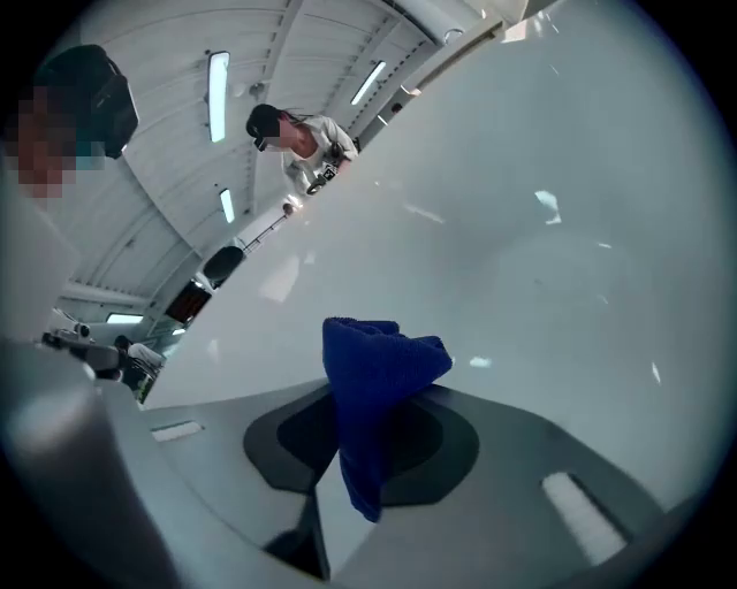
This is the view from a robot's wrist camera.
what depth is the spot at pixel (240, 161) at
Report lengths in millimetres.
It's about 2350 millimetres away.
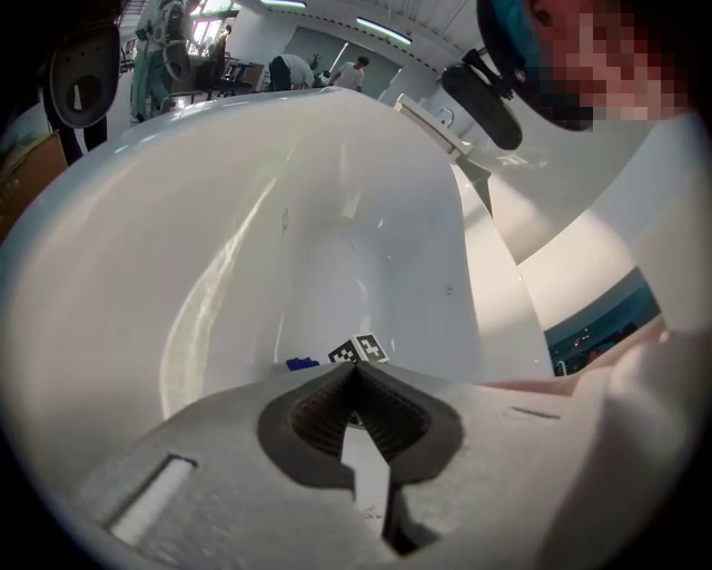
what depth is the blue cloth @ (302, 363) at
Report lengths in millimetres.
It's about 345 millimetres away.
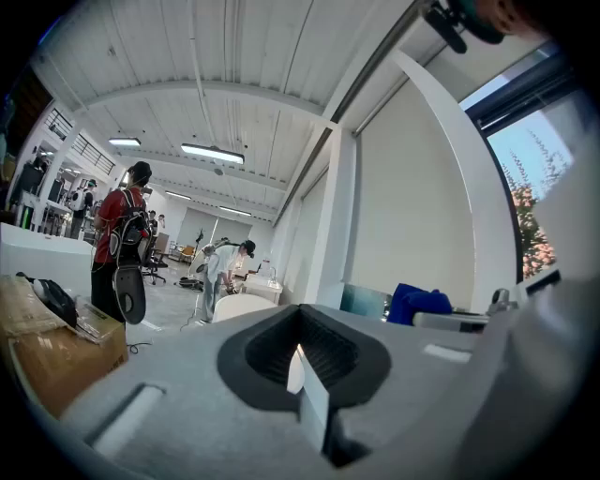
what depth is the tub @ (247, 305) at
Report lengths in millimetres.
It's about 1462 millimetres away.
